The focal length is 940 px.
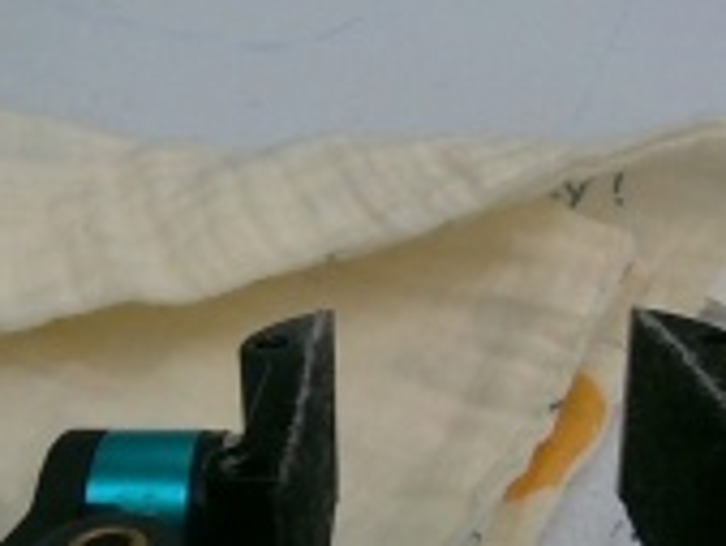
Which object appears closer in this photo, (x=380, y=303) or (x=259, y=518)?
(x=259, y=518)

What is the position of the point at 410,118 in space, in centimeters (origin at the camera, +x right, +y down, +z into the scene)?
(1.2, -4.0, 24.8)

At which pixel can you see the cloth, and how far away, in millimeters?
[10, 247], 157 millimeters

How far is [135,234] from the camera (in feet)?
0.529

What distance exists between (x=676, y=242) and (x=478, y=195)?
0.047 metres

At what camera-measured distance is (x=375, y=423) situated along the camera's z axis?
0.160m

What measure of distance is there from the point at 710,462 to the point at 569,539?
0.081 metres

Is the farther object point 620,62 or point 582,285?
point 620,62

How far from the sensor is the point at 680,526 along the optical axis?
3.41 inches

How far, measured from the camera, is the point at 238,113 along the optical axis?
248 mm

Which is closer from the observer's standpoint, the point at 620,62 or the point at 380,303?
the point at 380,303

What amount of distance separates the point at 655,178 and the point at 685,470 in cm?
10.9

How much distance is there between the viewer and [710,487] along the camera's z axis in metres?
0.080

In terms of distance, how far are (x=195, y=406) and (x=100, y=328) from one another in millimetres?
22

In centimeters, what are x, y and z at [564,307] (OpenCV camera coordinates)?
(3.6, 0.6, 16.6)

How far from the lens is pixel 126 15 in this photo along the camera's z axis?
0.285 m

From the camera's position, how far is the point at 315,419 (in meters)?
0.087

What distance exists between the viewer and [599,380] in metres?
0.173
